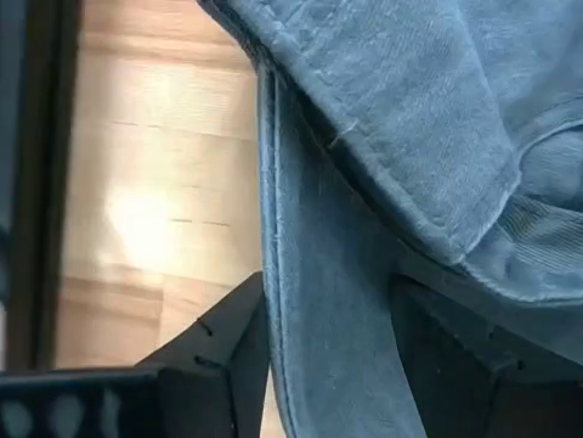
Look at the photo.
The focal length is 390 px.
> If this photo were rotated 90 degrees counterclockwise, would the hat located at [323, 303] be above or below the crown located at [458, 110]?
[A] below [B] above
[A] below
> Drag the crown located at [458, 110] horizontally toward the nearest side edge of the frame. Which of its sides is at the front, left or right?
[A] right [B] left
[A] right
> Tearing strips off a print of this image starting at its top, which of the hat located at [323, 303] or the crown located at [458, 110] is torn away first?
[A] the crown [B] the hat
[A] the crown
